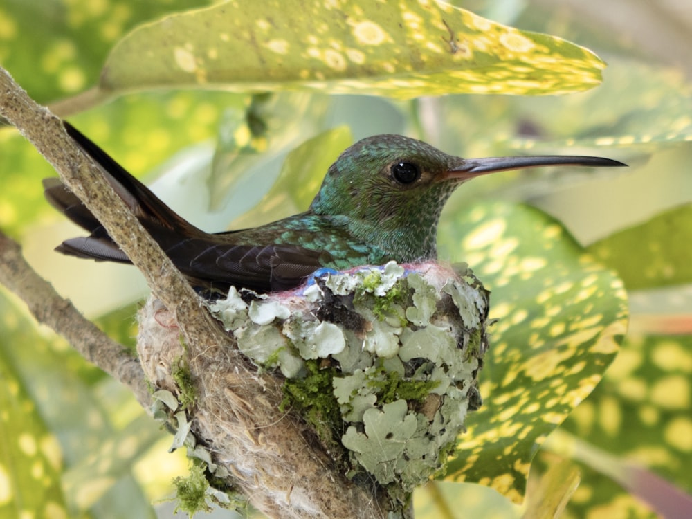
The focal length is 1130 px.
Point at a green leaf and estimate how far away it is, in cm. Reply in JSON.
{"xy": [531, 335], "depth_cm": 13.5}
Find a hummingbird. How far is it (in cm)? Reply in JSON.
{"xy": [305, 242], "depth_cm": 13.3}
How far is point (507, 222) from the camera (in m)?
0.149
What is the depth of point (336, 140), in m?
0.155
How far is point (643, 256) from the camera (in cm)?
15.3
